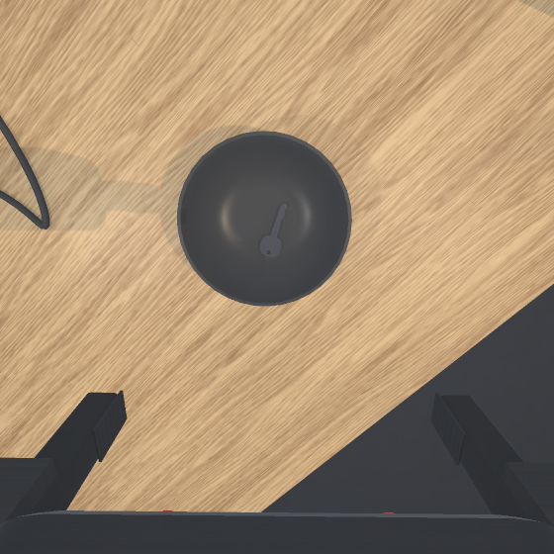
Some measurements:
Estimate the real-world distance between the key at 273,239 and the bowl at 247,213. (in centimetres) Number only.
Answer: 3.6
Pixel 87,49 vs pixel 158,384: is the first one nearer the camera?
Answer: yes
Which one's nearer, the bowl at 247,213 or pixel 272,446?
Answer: bowl at 247,213
